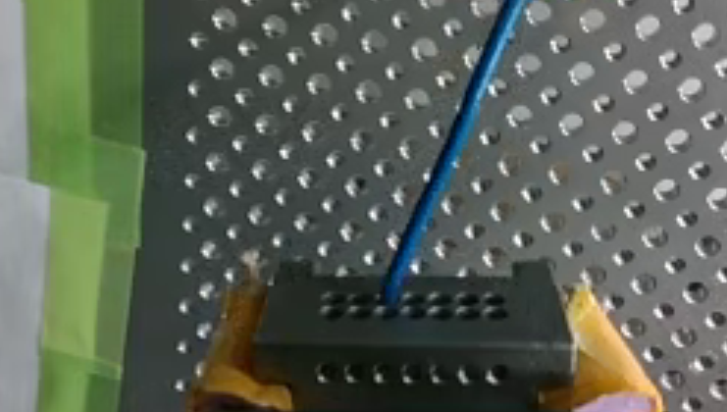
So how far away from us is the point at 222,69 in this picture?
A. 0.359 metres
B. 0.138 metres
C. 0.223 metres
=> A
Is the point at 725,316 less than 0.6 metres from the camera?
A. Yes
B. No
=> A
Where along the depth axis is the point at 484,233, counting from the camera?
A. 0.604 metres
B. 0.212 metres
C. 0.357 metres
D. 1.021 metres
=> C
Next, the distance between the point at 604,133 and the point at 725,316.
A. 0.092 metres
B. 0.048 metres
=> A
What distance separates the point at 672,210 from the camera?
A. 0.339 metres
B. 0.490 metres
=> A
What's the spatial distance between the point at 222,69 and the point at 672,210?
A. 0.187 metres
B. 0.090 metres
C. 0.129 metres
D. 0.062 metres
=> A
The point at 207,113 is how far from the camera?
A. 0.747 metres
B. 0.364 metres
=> B
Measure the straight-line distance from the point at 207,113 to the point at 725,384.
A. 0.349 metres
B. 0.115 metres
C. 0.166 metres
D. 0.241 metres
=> D
